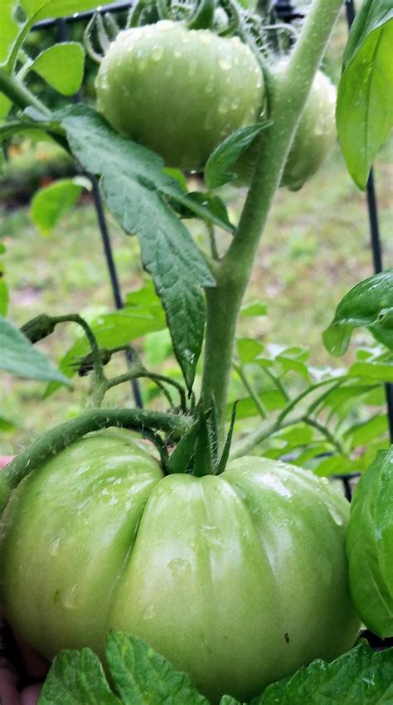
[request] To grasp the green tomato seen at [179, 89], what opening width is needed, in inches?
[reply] 3 in
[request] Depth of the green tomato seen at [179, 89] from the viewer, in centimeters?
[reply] 46 cm
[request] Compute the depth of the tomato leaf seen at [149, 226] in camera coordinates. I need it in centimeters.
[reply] 42 cm
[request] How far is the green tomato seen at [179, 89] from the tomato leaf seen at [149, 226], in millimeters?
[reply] 66 mm
